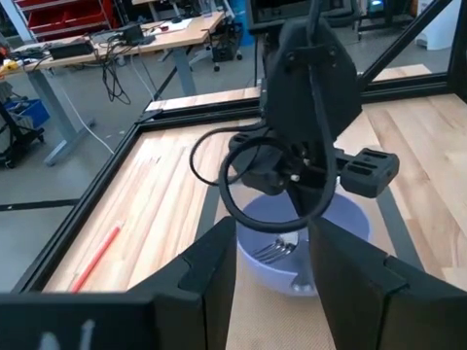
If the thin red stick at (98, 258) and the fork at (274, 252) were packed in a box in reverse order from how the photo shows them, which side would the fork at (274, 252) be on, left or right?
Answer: left
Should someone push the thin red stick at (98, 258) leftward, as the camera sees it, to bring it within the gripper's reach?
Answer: no
